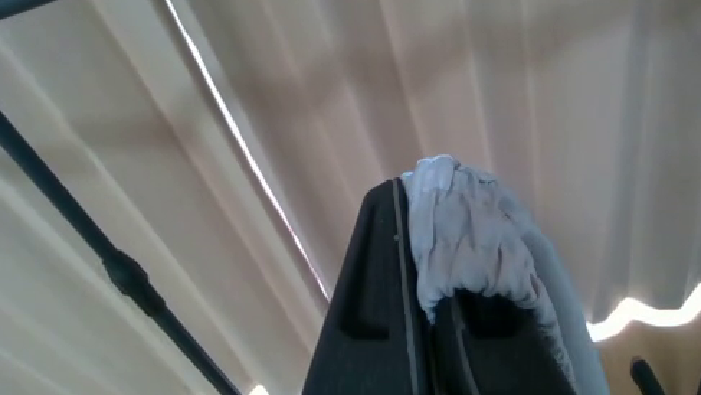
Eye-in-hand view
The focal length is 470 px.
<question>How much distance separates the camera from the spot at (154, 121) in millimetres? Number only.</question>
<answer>803</answer>
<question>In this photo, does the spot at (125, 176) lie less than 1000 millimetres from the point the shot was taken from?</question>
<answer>Yes.</answer>
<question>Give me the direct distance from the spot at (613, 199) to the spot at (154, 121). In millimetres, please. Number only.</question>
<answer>841</answer>
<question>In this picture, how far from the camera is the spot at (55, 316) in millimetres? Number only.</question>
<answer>1065</answer>
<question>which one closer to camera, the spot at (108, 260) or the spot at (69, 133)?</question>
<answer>spot at (108, 260)</answer>
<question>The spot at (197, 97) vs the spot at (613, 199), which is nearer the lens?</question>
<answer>spot at (197, 97)</answer>
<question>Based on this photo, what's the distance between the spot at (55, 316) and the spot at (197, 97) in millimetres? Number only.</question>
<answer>674</answer>
